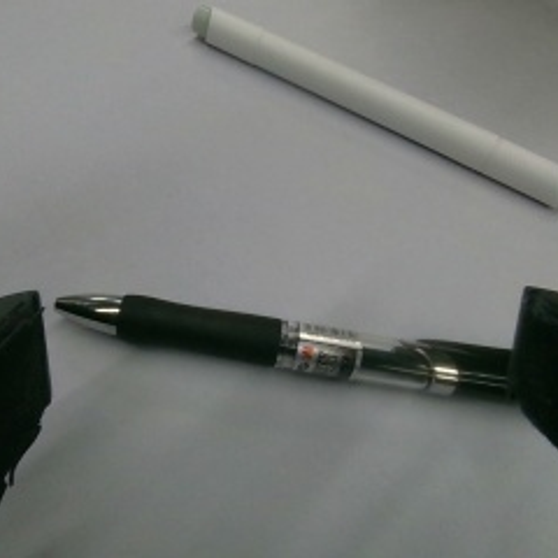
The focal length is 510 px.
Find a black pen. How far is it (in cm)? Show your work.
Location: (442, 366)
Endpoints: (279, 365), (286, 322)
Span in pixels = √((286 - 279)² + (365 - 322)²) = 44 px
True span ≈ 1.1 cm
Depth = focal length × true span / span in pixels = 510 × 1.1 / 44 = 12.8 cm
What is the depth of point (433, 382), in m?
0.12
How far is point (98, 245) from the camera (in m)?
0.14
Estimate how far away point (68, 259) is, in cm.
13.4
